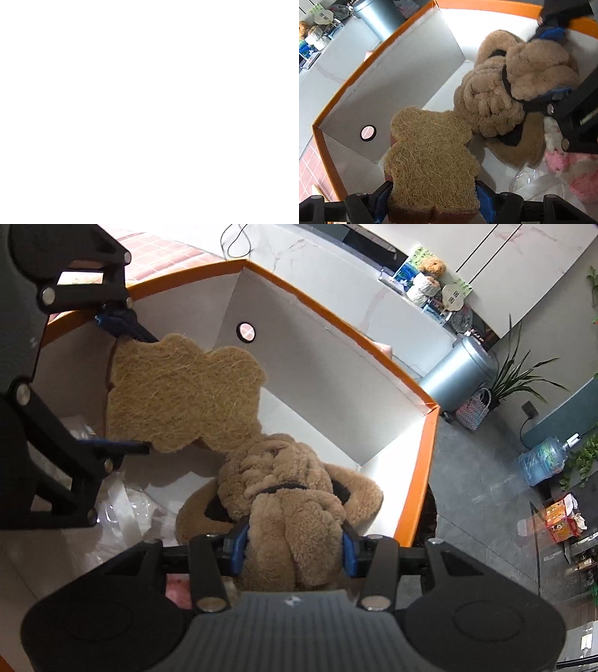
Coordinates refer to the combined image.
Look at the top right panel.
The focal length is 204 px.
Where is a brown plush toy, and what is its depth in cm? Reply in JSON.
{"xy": [505, 96], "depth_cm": 15.0}
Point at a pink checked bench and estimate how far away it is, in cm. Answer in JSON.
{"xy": [303, 175], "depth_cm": 34.3}
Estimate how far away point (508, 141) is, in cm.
17.3
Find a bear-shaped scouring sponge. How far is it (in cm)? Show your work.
Position in the image: (431, 161)
Edges: (383, 166), (479, 166)
Apparent span = 479 - 383 = 96 px
True span ≈ 6.4 cm
Distance = focal length × true span / apparent span = 204 × 6.4 / 96 = 13.6 cm
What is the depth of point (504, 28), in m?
0.173
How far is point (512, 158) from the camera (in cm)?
17.1
